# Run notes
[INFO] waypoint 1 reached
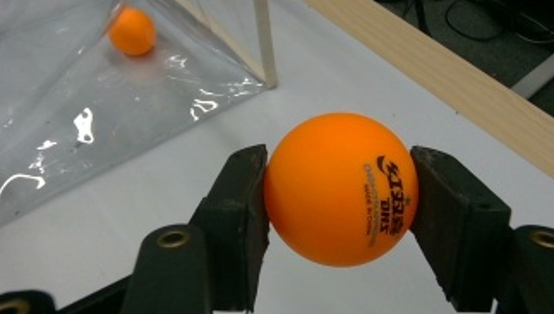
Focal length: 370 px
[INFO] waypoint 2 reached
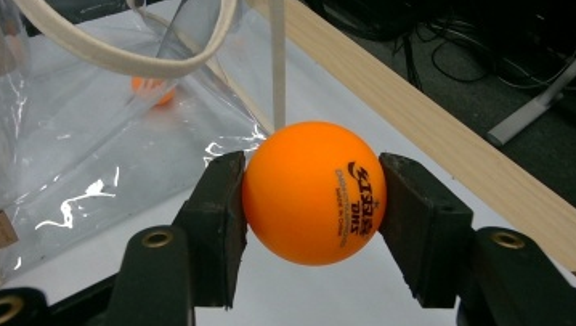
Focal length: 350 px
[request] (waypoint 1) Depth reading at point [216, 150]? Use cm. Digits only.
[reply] 29.4
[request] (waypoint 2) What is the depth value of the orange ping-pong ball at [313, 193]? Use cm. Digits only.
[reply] 7.6
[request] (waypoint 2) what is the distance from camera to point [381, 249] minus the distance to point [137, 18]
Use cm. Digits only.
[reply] -13.3
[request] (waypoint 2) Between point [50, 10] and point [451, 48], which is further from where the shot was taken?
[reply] point [451, 48]
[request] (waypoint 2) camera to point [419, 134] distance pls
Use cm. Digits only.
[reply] 39.1
